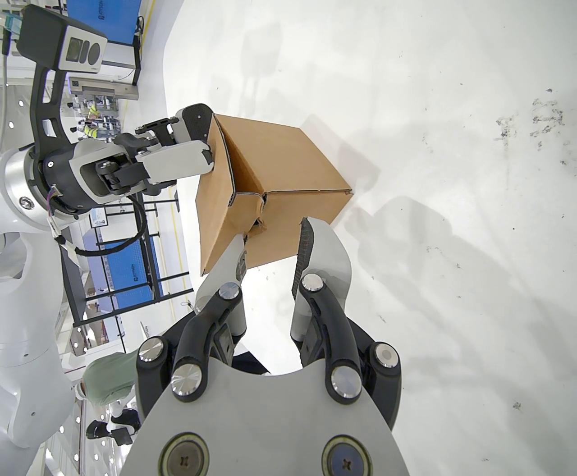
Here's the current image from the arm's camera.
distance camera to the carton at x=280, y=153:
143 millimeters
true distance the carton at x=280, y=153 to the spot at x=441, y=241:
111 millimeters
farther one between the spot at x=281, y=18 and the spot at x=427, y=17:
the spot at x=281, y=18
